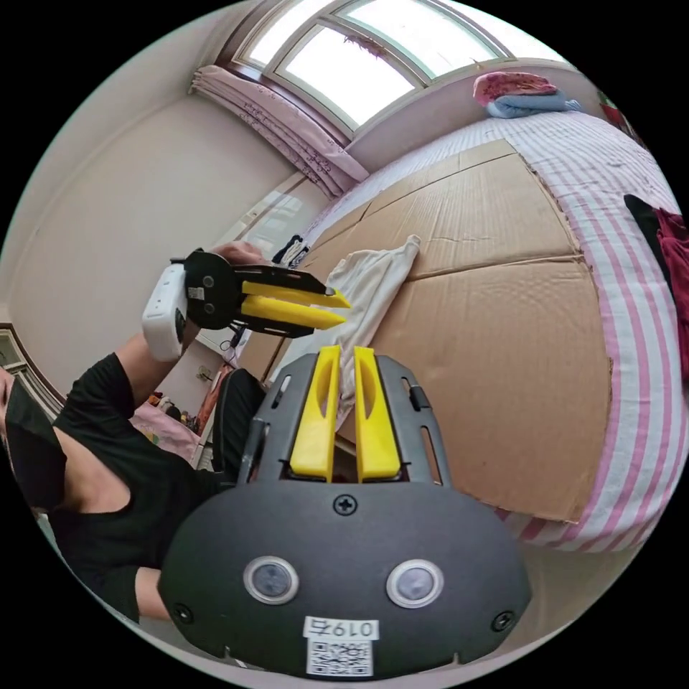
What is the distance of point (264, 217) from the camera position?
2990 mm

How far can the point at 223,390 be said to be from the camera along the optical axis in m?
1.247

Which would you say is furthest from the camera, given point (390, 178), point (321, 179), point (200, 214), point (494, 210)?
point (321, 179)

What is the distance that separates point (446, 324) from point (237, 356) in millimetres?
2113

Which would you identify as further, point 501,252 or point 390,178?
point 390,178

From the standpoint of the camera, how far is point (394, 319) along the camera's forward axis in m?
0.557

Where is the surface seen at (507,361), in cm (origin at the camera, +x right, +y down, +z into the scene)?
(28.6, 2.1, 29.0)

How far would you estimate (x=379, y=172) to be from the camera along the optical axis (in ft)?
8.585

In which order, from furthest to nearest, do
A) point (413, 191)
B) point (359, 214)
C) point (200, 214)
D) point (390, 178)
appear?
point (200, 214)
point (390, 178)
point (359, 214)
point (413, 191)

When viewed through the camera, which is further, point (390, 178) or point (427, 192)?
point (390, 178)

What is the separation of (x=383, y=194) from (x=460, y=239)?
1374 millimetres

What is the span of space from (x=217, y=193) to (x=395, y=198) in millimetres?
3394

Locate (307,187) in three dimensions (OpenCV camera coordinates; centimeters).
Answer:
(-78.4, -333.5, 334.4)

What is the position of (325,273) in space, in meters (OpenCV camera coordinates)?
(-0.132, -0.502, 1.270)

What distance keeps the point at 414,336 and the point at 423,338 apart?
0.029 metres

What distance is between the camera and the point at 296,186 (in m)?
3.236

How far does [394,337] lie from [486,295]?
0.252 meters

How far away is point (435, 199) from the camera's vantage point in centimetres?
77.2

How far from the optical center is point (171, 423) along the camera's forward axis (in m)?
1.842

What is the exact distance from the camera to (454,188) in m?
0.701

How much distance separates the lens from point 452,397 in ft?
1.119

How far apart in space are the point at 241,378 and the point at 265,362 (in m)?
0.335

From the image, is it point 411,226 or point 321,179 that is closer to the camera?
point 411,226
